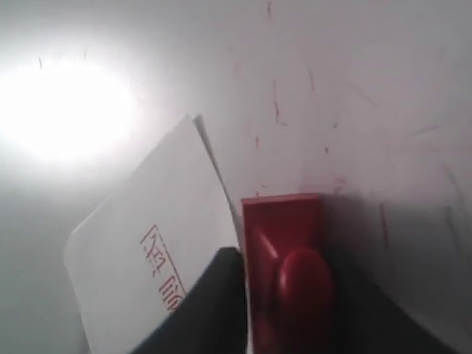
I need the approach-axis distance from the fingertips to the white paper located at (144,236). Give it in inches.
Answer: Approximately 2.9 in
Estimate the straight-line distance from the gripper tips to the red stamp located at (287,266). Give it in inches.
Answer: Approximately 1.0 in
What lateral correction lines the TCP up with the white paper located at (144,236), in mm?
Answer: 51 mm left
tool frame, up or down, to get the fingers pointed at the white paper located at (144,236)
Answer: Down
